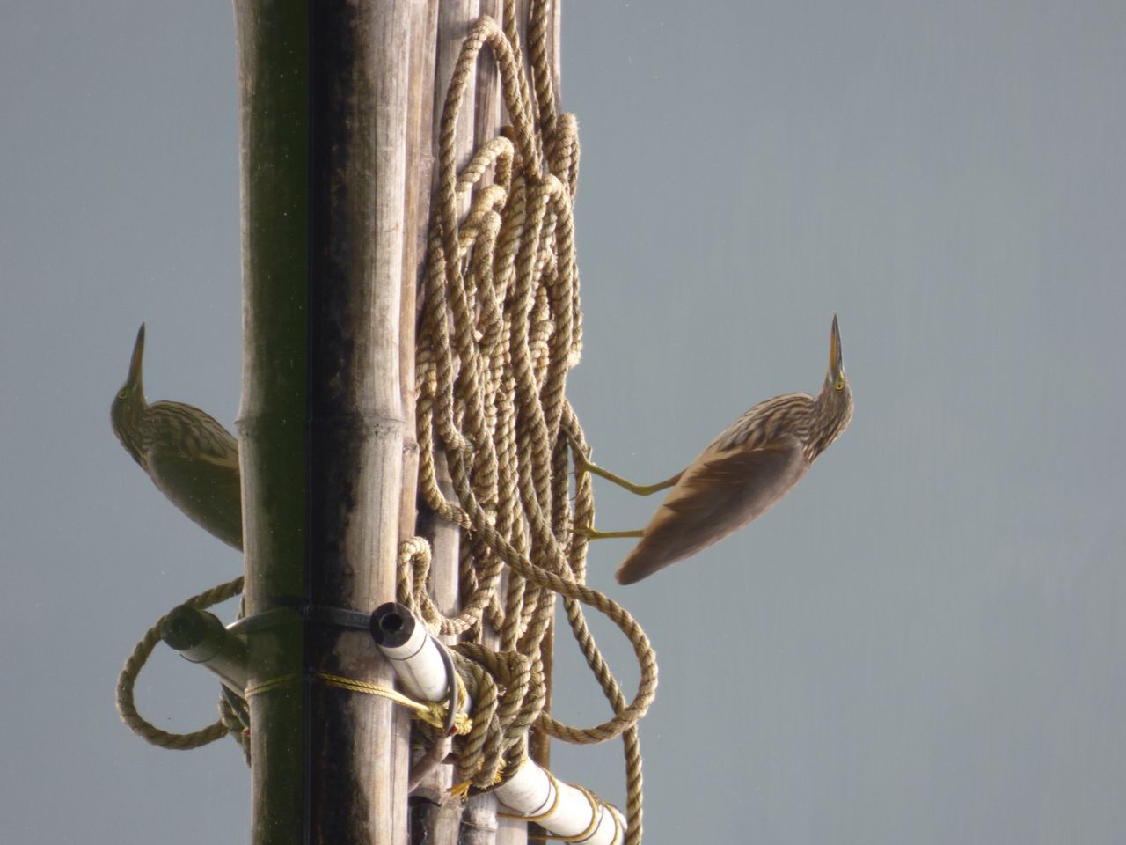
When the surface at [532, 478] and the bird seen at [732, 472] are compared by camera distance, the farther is the bird seen at [732, 472].
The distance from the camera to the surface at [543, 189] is 1.93 m.
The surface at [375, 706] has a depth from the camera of 1.61 m.
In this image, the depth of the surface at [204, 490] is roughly 1.78 m.
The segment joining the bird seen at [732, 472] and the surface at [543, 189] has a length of 0.47 m.
